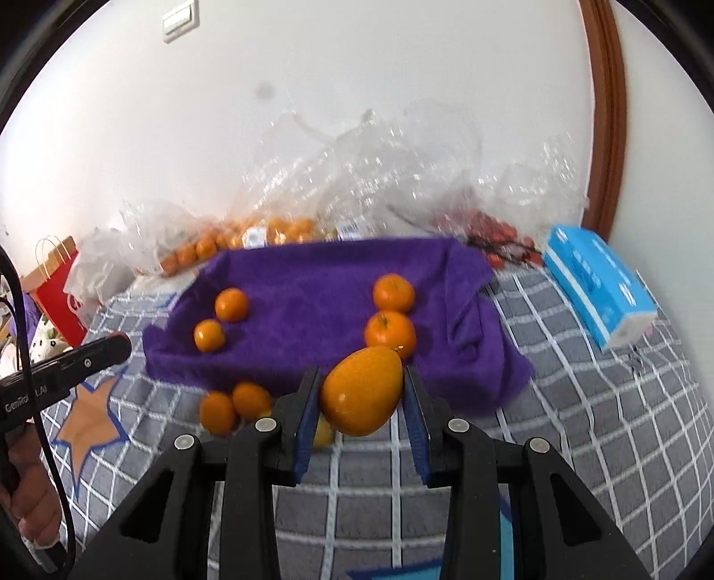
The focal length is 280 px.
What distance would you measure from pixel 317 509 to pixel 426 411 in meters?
0.128

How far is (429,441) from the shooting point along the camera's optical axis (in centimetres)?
7.3

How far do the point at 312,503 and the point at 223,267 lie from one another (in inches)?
12.55

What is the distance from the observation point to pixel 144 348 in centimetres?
22.4

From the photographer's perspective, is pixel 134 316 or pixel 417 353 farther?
pixel 134 316

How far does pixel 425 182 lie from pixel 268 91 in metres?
0.320

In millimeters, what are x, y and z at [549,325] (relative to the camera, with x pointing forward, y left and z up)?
(237, -194, -23)

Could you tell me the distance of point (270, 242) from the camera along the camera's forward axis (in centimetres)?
39.0

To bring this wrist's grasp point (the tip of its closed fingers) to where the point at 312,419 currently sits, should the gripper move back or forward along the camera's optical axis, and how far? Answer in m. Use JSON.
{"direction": "back", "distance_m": 0.039}

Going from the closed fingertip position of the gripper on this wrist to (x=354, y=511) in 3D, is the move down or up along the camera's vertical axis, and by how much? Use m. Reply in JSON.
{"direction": "down", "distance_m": 0.100}

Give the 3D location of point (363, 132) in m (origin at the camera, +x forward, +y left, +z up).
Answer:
(0.367, -0.001, 0.265)

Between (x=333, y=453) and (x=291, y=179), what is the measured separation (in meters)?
0.379

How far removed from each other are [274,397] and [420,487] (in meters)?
0.135

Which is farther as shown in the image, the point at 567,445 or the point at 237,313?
the point at 237,313

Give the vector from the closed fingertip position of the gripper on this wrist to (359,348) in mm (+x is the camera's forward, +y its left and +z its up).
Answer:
(120, 3, -4)

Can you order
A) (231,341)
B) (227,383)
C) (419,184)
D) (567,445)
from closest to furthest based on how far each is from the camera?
(567,445) → (227,383) → (231,341) → (419,184)

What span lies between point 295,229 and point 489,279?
286 millimetres

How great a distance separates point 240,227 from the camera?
0.429m

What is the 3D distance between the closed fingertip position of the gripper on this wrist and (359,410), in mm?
33

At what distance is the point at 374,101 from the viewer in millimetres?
357

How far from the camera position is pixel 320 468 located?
0.555ft

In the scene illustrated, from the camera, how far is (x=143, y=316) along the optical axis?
1.080 ft

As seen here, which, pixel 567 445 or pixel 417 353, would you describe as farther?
pixel 417 353

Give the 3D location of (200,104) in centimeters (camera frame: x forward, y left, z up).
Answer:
(34.5, 30.2, 37.2)

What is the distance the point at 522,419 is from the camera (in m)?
0.173

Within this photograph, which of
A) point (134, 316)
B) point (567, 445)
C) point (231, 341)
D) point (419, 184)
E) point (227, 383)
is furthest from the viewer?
point (134, 316)

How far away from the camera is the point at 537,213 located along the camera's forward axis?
1.180 ft
